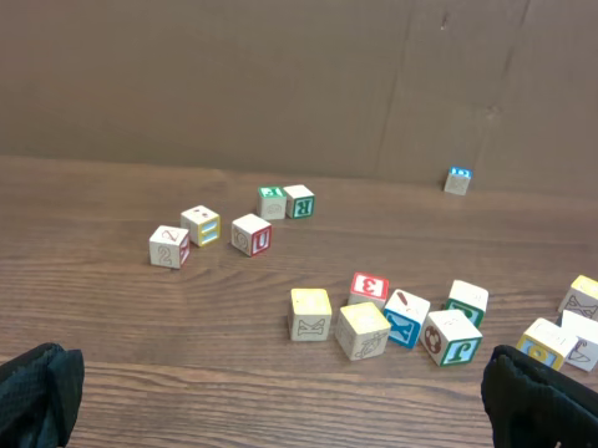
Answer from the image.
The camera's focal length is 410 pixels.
the yellow-faced cube located at (309, 311) sideways correction (cm; positive means right): +3.3
TCP advance needed to reach the yellow-faced cube located at (309, 311) (cm): 18.2
